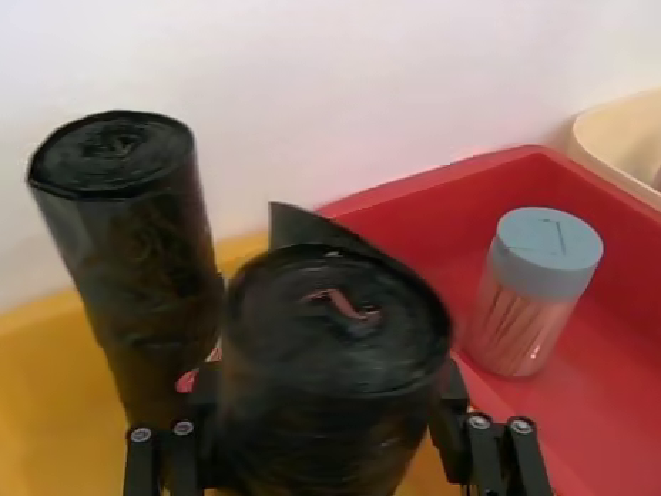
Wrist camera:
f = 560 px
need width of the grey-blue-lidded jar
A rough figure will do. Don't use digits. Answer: five centimetres
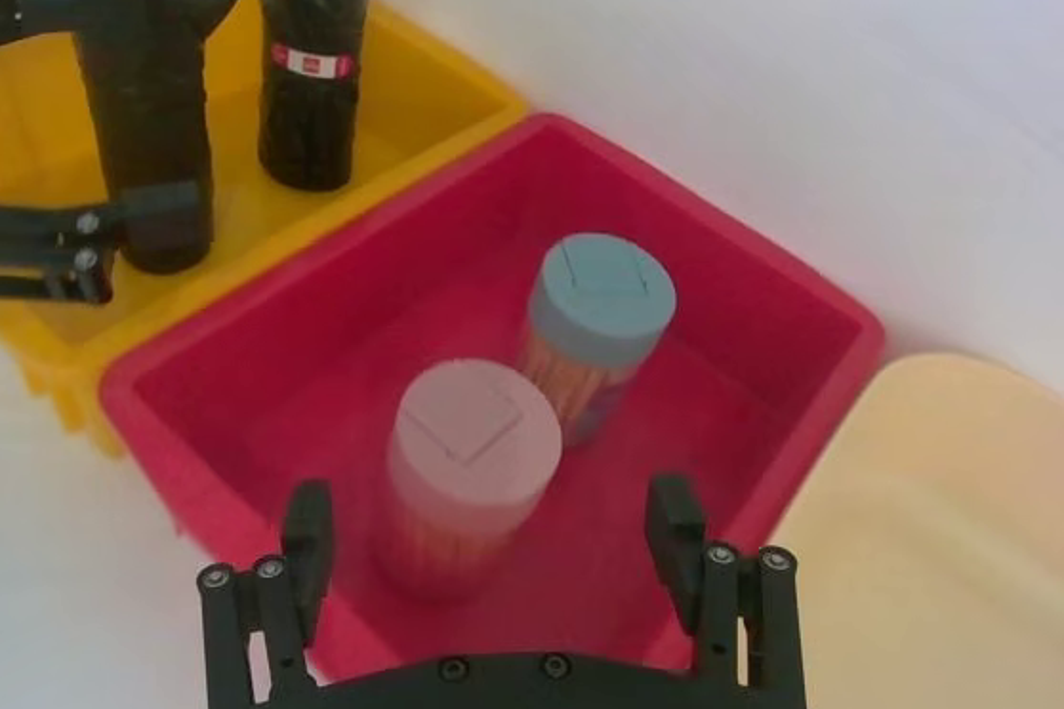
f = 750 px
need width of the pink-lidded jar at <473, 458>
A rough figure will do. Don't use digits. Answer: four centimetres
